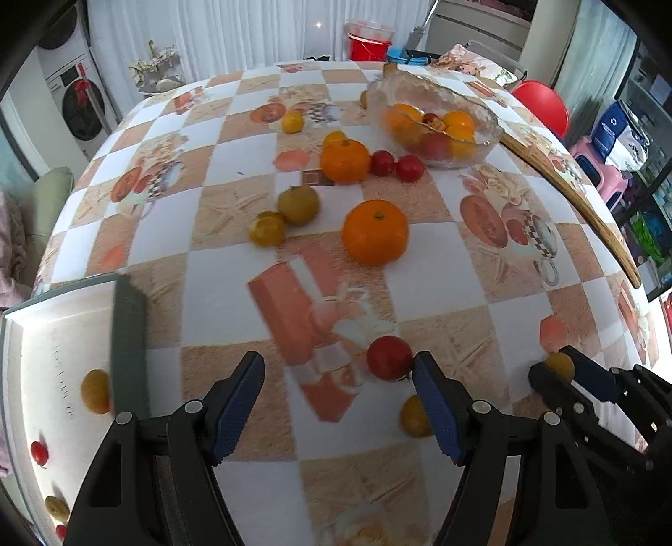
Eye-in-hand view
The estimated depth of the red tomato seen at (389, 357) from the camera is 110 millimetres.
The camera's distance to the surface at (318, 136) comes out to 214 millimetres.
Along the camera's viewing axis, the yellow fruit seen at (414, 416) is 105 millimetres out.
The surface at (215, 416) is at a depth of 67 millimetres.
Seen from the camera, the surface at (379, 346) lies at a depth of 115 millimetres.
